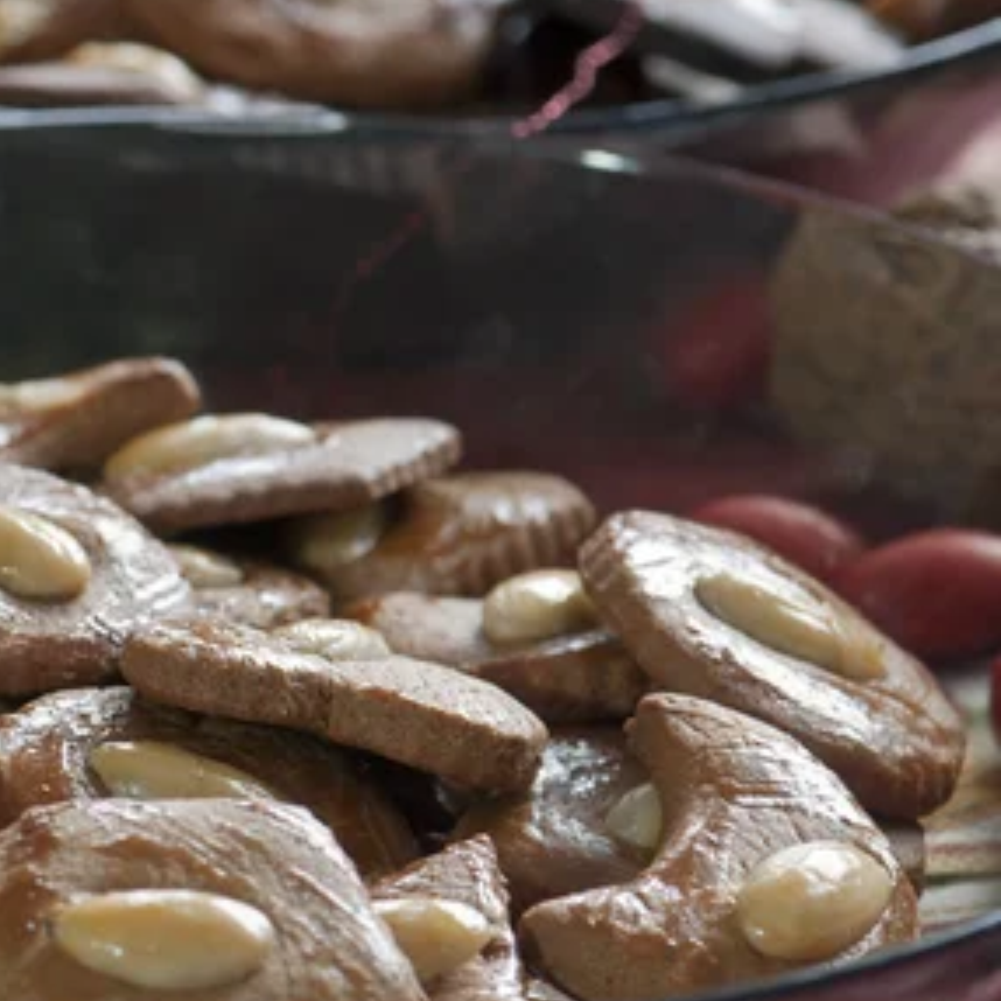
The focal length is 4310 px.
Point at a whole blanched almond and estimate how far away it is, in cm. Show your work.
Position in the image: (166, 939)
Opposite edges: (54, 932), (271, 946)
Apparent size = sqrt((271 - 54)^2 + (946 - 932)^2) = 217 px
Physical size: about 1.9 cm
Depth = focal length * physical size / apparent size = 4310 * 1.9 / 217 = 37.7 cm
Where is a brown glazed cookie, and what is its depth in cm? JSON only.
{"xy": [173, 768], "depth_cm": 40.8}
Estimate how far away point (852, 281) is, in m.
0.50
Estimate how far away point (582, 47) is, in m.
0.58
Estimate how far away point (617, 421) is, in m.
0.51
